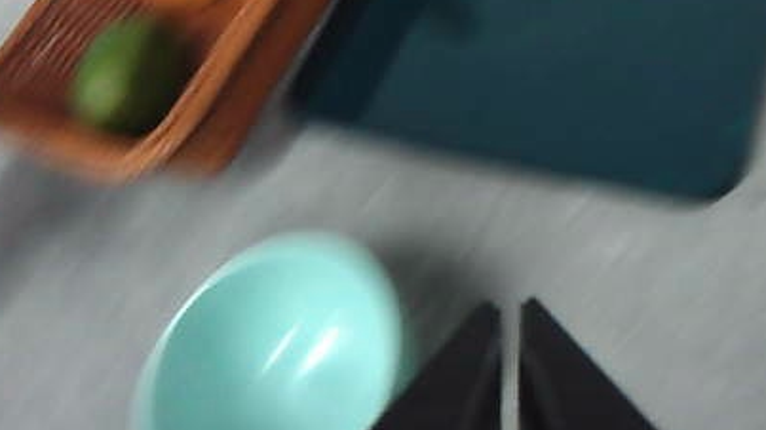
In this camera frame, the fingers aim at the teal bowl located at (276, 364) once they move down.
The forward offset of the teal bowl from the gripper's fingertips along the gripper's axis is 22.9cm.
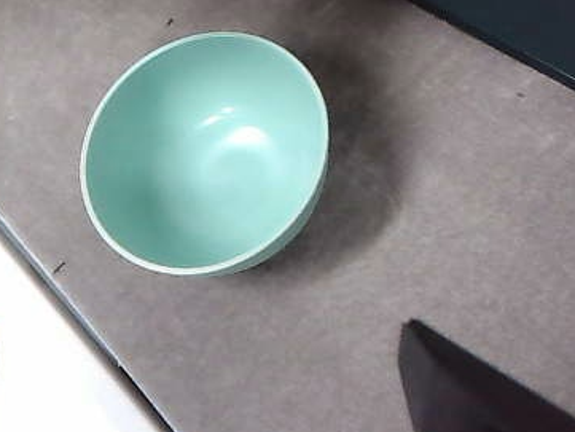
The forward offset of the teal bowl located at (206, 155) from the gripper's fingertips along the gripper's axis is 25.3cm.
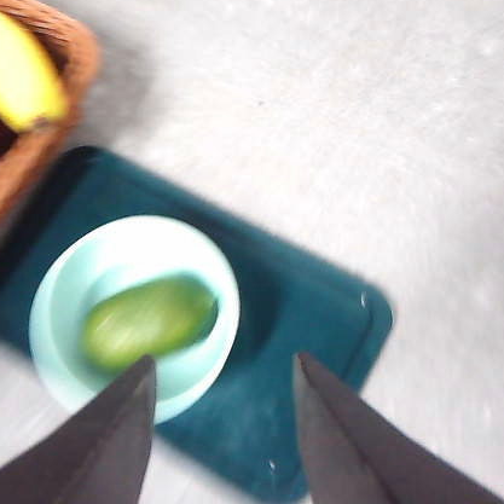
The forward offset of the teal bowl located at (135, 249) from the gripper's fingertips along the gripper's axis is 22.0cm.
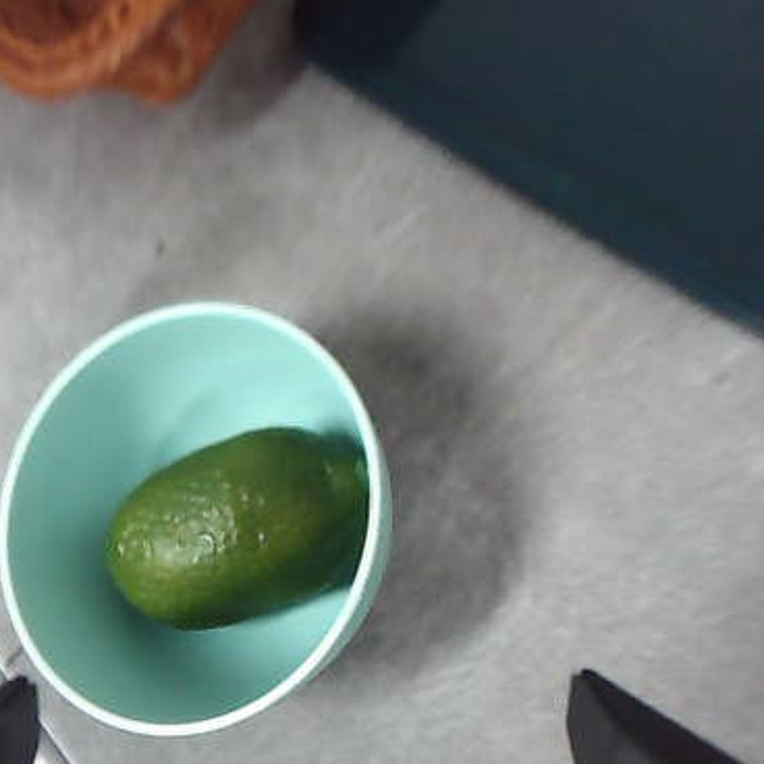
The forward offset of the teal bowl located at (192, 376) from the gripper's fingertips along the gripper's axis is 18.1cm.
